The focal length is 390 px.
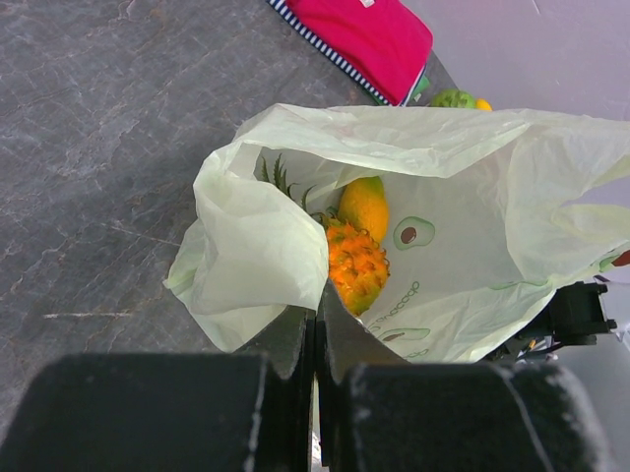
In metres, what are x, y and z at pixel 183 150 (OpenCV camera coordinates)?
(-0.153, -0.096, 0.428)

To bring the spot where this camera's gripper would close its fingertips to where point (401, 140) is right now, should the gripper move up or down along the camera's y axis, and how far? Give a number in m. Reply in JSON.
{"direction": "up", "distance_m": 0.076}

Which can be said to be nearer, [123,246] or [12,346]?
[12,346]

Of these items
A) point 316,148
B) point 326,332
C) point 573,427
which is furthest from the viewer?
point 316,148

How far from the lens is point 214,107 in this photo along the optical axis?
463 millimetres

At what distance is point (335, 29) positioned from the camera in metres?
0.56

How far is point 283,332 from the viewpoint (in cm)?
9.2

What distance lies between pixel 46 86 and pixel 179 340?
0.923ft

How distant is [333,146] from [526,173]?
0.17 m

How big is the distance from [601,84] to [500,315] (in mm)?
553

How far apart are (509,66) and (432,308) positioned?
0.56 metres

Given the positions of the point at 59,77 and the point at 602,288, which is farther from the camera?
the point at 602,288

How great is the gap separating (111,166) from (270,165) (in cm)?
15.8

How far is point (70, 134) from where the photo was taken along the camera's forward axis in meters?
0.37

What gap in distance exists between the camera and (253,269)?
160 millimetres

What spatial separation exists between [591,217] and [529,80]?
1.779ft

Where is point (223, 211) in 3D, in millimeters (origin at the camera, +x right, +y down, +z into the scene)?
(-41, -11, 162)

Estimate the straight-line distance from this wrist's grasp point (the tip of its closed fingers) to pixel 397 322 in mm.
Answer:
282

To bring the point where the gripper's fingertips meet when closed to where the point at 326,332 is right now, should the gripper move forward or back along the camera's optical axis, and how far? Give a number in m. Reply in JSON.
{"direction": "back", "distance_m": 0.056}

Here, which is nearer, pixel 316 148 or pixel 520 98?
pixel 316 148

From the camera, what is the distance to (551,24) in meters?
0.64

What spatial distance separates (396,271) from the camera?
1.488 ft

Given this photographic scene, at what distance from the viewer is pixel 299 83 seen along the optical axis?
54.3cm

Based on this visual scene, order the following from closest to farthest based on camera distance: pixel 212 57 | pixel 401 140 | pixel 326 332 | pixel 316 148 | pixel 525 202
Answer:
pixel 326 332 → pixel 316 148 → pixel 401 140 → pixel 525 202 → pixel 212 57

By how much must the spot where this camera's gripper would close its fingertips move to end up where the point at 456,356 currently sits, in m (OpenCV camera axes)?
(0.110, 0.077, 0.160)

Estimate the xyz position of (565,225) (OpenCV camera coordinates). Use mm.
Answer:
(184, -9, 288)

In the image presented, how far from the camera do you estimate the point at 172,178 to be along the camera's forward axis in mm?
414
